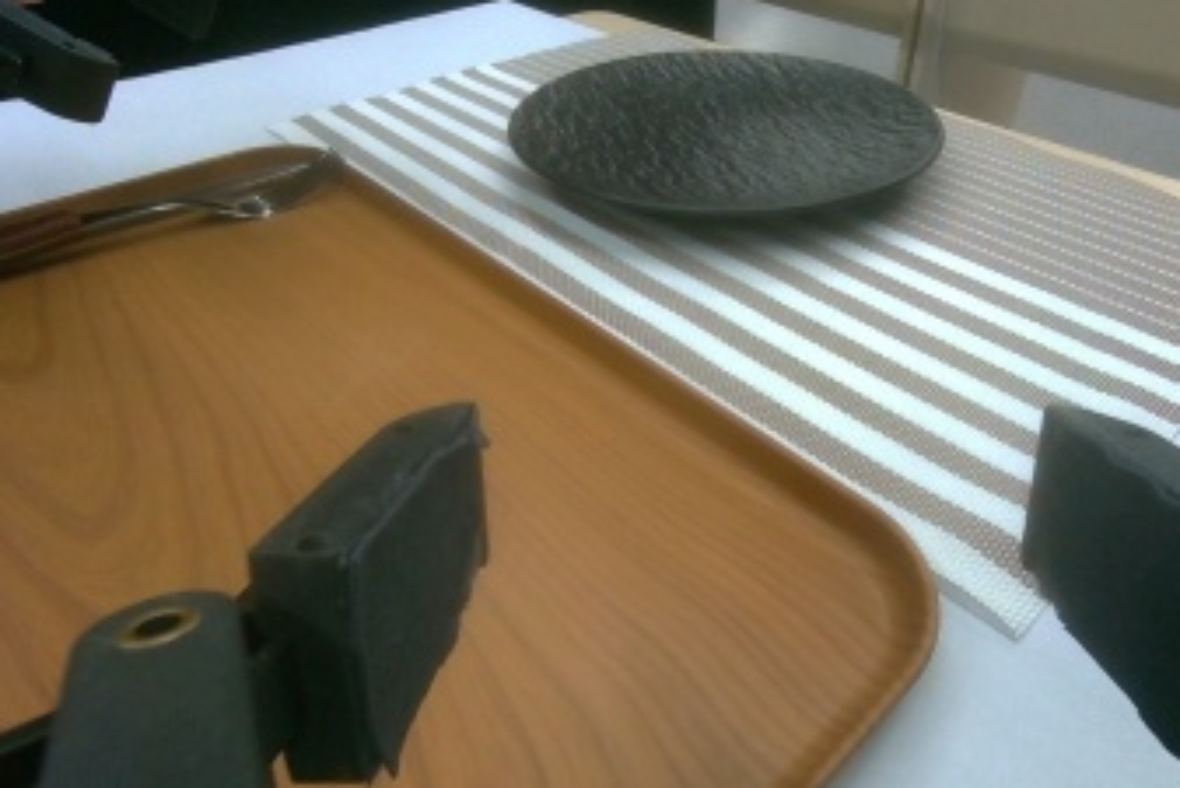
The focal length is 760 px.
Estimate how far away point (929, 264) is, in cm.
31.1
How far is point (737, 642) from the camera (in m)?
0.176
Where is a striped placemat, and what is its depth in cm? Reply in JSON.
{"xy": [891, 323], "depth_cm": 27.8}
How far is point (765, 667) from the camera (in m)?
0.171
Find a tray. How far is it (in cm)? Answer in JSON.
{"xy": [698, 632], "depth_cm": 17.8}
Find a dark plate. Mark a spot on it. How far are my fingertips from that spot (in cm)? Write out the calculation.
Where the fingertips would meet: at (745, 440), depth ≈ 11.2 cm
Dark plate: at (684, 131), depth ≈ 38.9 cm
Forward = object depth − fingertip depth = 38.9 − 11.2 = 27.7 cm
Right of the fingertips ≈ -0.9 cm
Down from the fingertips ≈ -14.2 cm
Total distance = √(forward² + right² + down²) = √(27.7² + (-0.9)² + (-14.2)²) = 31.1 cm
